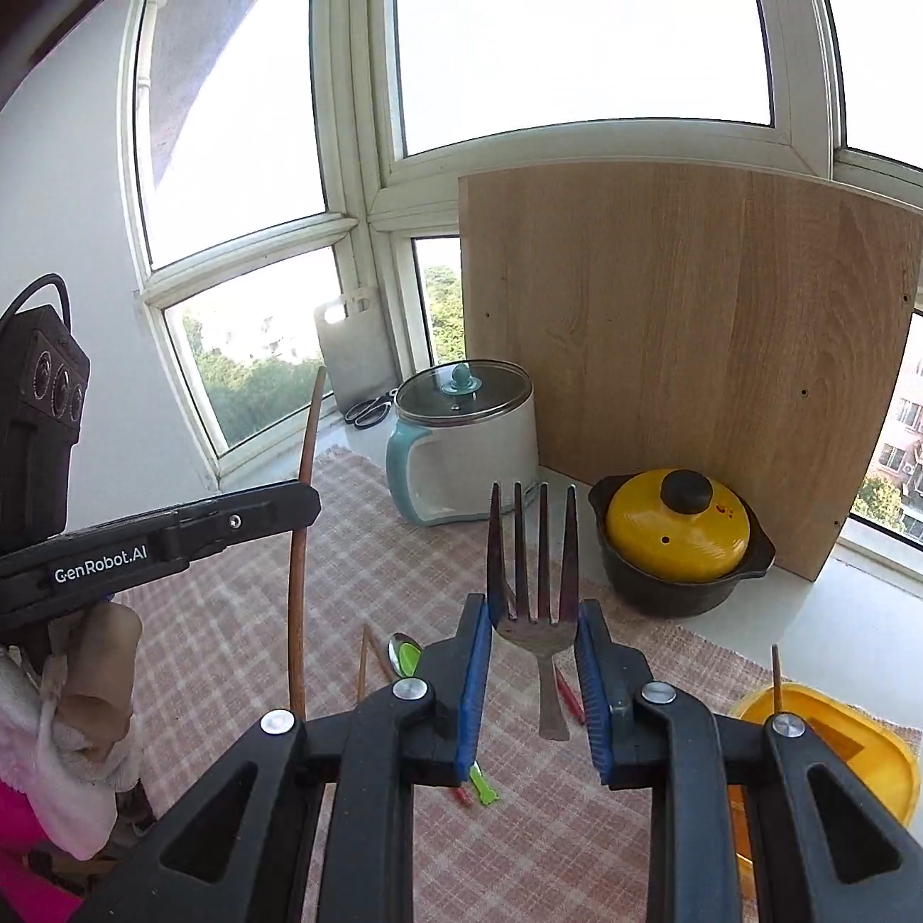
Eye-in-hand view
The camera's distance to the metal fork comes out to 11.7 centimeters.
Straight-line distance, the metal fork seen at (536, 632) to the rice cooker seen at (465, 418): 36.9 centimeters.
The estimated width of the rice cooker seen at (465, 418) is 17.7 centimeters.
